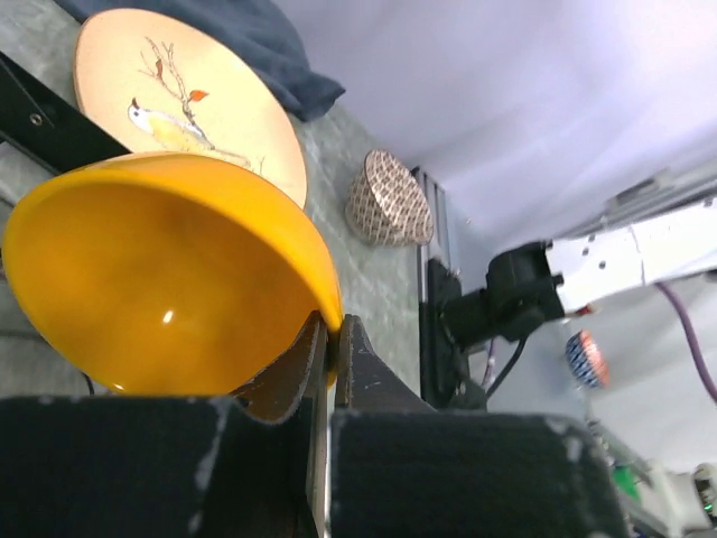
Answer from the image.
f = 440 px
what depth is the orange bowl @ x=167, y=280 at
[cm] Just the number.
18.8
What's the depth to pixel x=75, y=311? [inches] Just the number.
6.5
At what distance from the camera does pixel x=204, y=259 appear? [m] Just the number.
0.190
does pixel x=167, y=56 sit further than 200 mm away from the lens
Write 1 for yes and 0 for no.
1
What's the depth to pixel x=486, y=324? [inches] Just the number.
20.0
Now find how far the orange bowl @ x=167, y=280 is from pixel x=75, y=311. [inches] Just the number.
1.4
